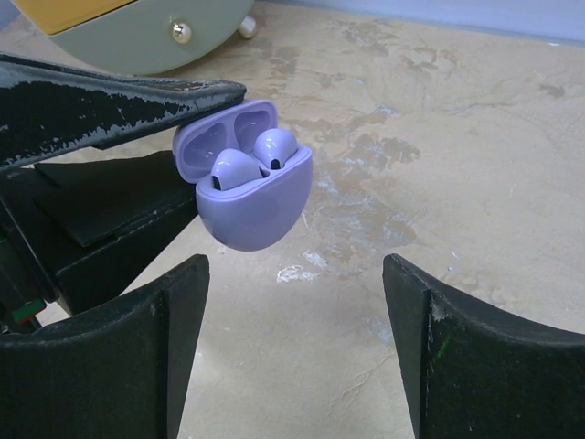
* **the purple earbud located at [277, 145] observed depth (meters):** 0.126
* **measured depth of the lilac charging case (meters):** 0.116
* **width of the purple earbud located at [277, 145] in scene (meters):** 0.015
